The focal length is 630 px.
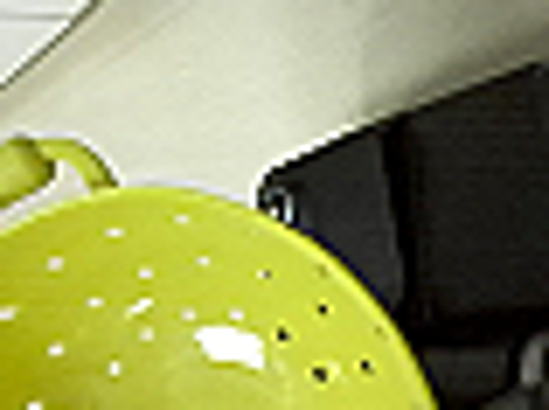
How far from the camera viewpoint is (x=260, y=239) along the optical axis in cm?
15.8

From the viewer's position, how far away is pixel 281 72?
119.7cm

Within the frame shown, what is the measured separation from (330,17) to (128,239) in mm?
987

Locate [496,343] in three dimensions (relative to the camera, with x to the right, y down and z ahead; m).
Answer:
(0.194, 0.122, 0.533)

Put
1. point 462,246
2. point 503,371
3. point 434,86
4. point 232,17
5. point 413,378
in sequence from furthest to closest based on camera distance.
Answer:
point 232,17, point 434,86, point 462,246, point 503,371, point 413,378

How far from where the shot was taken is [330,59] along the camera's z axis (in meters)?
1.095

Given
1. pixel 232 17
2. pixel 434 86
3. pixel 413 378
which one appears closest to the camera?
pixel 413 378

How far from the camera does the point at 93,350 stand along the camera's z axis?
179 millimetres

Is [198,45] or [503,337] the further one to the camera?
[198,45]

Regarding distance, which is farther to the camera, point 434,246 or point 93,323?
point 434,246

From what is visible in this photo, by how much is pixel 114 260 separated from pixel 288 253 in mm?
49

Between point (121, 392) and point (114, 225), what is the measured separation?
0.049 metres

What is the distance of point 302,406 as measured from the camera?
0.168 meters

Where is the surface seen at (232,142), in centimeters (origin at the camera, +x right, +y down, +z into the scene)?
(-8.5, -13.2, 133.2)

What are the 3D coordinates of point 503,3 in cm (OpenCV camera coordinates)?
(32.0, -28.2, 84.9)

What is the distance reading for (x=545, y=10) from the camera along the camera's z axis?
0.809 m

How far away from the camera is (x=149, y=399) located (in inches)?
7.06

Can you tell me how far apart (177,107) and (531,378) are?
113.4cm

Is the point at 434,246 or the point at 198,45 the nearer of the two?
the point at 434,246

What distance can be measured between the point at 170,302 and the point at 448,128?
0.573 metres

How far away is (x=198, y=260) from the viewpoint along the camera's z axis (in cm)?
16.8

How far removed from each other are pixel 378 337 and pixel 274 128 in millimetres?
1092

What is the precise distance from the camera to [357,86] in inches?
41.44
